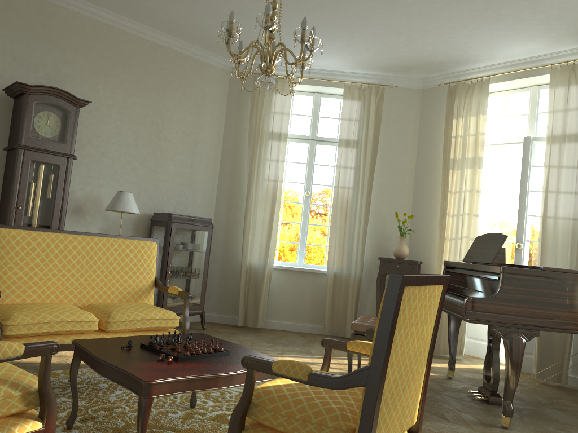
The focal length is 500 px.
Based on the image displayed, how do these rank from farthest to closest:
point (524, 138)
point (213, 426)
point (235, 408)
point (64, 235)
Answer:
point (524, 138)
point (64, 235)
point (213, 426)
point (235, 408)

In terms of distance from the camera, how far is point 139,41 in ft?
20.0

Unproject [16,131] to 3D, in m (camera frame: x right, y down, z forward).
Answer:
(-2.63, -0.82, 4.83)

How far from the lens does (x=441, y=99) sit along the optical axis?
670 cm

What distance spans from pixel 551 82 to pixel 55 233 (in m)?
5.22

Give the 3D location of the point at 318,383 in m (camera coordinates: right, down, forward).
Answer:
(0.11, 0.59, 1.77)

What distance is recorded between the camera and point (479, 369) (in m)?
5.53

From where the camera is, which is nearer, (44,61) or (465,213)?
(44,61)

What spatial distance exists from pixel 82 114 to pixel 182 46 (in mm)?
1614

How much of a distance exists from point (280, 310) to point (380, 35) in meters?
3.69

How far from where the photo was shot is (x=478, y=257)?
4.35 meters

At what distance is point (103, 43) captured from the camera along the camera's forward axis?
579 centimetres

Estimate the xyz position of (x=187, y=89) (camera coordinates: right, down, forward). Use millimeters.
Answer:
(-1329, -1662, 6566)

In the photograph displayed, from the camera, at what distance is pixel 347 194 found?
265 inches

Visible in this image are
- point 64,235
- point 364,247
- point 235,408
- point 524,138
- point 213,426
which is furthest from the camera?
point 364,247

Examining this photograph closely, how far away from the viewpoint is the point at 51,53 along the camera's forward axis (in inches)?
213

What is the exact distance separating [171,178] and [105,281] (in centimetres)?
273

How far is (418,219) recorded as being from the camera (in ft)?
22.1

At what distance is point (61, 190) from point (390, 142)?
4.21 meters

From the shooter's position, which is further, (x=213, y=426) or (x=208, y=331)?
(x=208, y=331)

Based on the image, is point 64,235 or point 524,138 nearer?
point 64,235

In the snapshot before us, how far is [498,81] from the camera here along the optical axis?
6.15 m

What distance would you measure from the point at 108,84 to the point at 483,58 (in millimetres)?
4447
